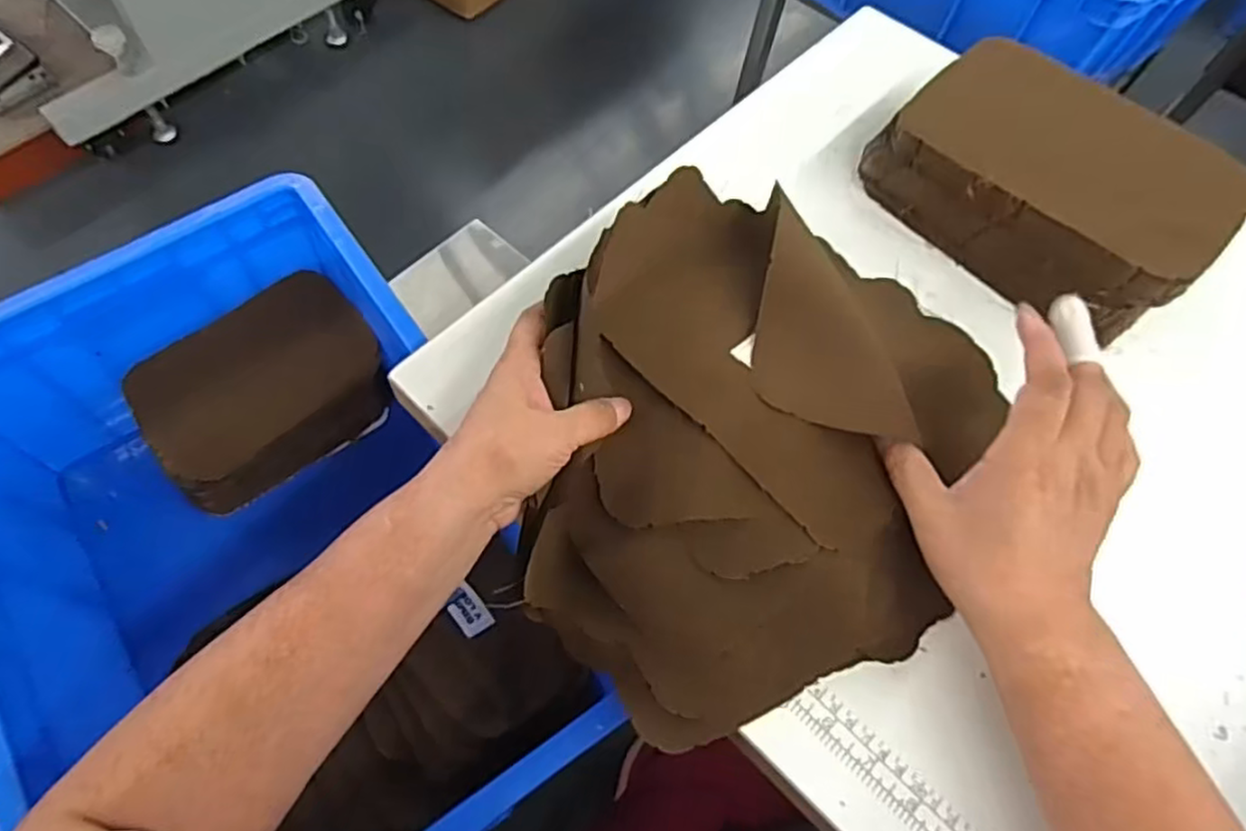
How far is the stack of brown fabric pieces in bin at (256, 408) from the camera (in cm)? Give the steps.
Edge pixels: (152, 455), (371, 326)
Real size ~ 24.3 cm
Apparent size = sqrt((371 - 152)**2 + (455 - 326)**2) = 254 px
Focal length ~ 710 px
Depth = focal length * real size / apparent size = 710 * 24.3 / 254 = 67.9 cm
